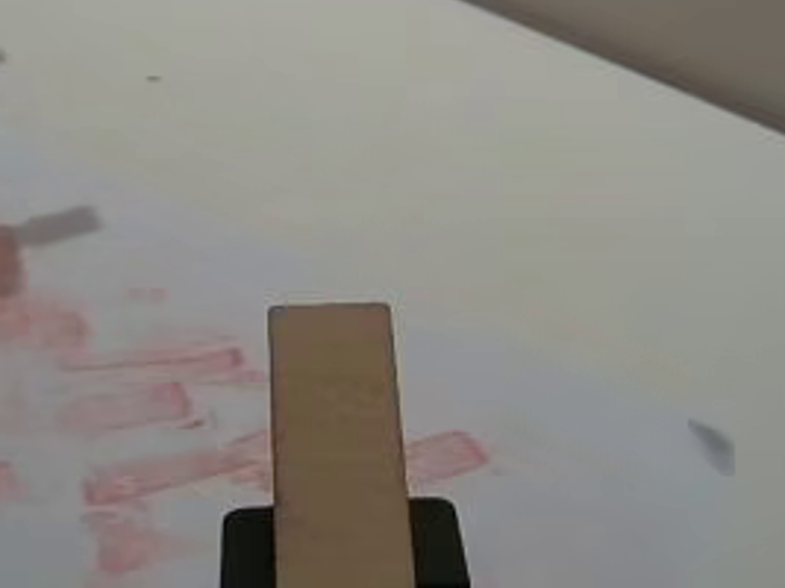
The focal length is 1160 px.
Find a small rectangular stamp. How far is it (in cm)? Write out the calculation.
Position in the image: (336, 477)
Opposite edges: (275, 490), (407, 484)
Size in pixels = sqrt((407 - 275)**2 + (490 - 484)**2) = 132 px
True size ~ 1.8 cm
Depth = focal length * true size / size in pixels = 1160 * 1.8 / 132 = 15.8 cm
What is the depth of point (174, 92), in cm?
38.0
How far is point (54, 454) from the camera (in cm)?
28.5
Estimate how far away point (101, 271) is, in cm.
32.7
